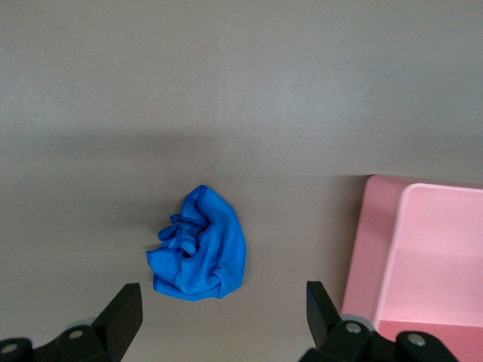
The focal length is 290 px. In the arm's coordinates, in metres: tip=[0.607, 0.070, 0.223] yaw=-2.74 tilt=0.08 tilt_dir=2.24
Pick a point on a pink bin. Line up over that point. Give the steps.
Pink bin: at (416, 271)
Spot straight below the gripper: (229, 192)
Gap right in the picture ≈ 0.274 m
Gap up in the picture ≈ -0.126 m
Picture right, in the arm's axes = (cos(yaw), sin(yaw)) = (cos(-2.74), sin(-2.74)) = (-0.920, -0.391)
Picture up, in the arm's axes = (-sin(yaw), cos(yaw)) = (0.391, -0.920)
Move = gap right · picture right + gap up · picture up = 0.274 · (-0.920, -0.391) + (-0.126) · (0.391, -0.920) = (-0.301, 0.009) m
Goal = tip + move = (0.607, 0.070) + (-0.301, 0.009) = (0.306, 0.079) m
Length of the move = √((-0.301)² + 0.009²) = 0.301 m
Lined up before moving (within 0.02 m)? 0.301 ≥ 0.02, so no
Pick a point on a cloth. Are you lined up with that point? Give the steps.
Cloth: at (197, 264)
Spot straight below the gripper: (229, 192)
Gap right in the picture ≈ -0.041 m
Gap up in the picture ≈ -0.080 m
Picture right, in the arm's axes = (cos(yaw), sin(yaw)) = (cos(-2.74), sin(-2.74)) = (-0.920, -0.391)
Picture up, in the arm's axes = (-sin(yaw), cos(yaw)) = (0.391, -0.920)
Move = gap right · picture right + gap up · picture up = -0.041 · (-0.920, -0.391) + (-0.080) · (0.391, -0.920) = (0.006, 0.090) m
Goal = tip + move = (0.607, 0.070) + (0.006, 0.090) = (0.613, 0.160) m
Length of the move = √(0.006² + 0.090²) = 0.090 m
Lined up (within 0.02 m)? 0.090 ≥ 0.02, so no
